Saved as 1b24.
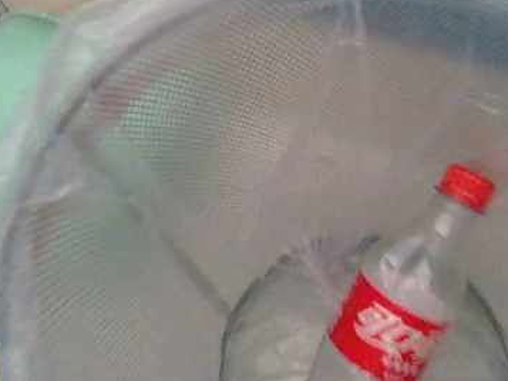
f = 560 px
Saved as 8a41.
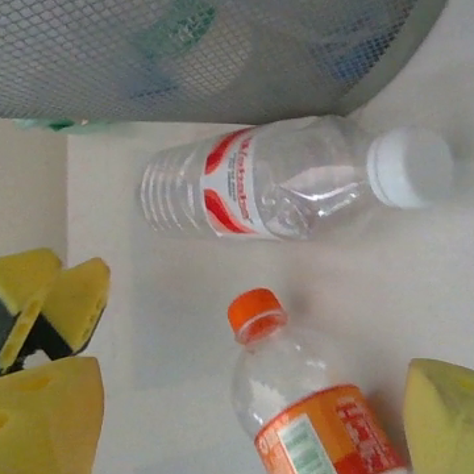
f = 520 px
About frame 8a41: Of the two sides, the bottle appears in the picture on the right.
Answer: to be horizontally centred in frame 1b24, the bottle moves left.
